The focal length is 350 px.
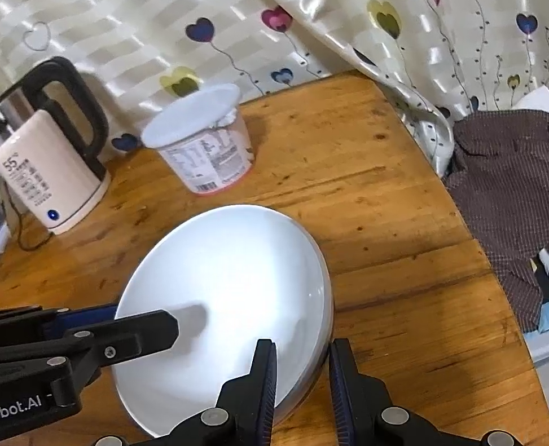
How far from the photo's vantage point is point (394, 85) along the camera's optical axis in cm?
45.8

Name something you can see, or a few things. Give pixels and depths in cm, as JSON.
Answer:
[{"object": "bowl", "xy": [231, 282], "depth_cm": 17.4}]

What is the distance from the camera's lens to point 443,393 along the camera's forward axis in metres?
0.164

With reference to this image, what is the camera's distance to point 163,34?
0.504m

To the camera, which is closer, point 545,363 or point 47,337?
point 47,337

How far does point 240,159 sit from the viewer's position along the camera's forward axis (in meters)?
0.373

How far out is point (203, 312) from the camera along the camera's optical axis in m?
0.173

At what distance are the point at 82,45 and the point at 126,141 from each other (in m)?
0.199

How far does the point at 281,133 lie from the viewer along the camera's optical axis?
1.416 ft

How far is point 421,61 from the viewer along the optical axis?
50.1 centimetres

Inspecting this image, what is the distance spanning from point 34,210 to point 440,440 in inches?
23.04

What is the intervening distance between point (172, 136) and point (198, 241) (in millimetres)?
181

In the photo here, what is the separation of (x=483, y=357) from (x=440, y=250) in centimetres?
8.8

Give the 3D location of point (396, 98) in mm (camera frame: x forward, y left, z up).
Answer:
(491, -185, 198)

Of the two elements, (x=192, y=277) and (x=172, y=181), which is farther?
(x=172, y=181)

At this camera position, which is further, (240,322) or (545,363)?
(545,363)

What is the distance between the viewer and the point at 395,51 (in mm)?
515

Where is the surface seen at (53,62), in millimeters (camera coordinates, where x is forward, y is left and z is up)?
(372, 307, 230)
